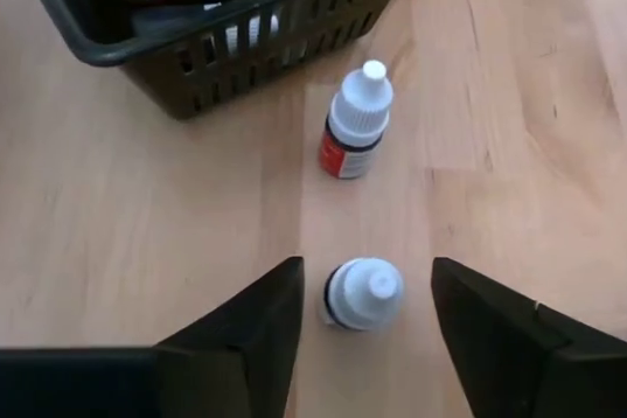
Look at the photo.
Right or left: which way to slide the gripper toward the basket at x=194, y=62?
left
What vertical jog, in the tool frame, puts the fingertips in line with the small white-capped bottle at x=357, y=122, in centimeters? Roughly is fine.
4 centimeters up
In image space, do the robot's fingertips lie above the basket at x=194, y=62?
no
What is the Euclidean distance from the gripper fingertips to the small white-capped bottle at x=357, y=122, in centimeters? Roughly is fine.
4 centimeters
